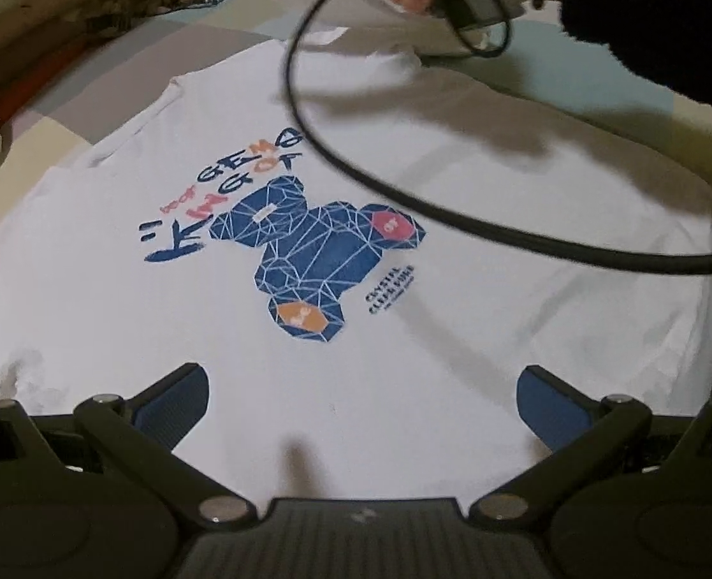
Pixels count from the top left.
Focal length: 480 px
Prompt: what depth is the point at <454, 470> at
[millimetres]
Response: 192 millimetres

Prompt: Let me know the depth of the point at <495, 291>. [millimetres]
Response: 246 millimetres

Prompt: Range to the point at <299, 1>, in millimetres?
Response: 347 millimetres

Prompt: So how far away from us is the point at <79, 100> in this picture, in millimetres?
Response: 458 millimetres

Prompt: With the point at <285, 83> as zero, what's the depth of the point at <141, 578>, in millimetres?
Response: -354 millimetres

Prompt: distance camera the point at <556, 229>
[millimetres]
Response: 266 millimetres

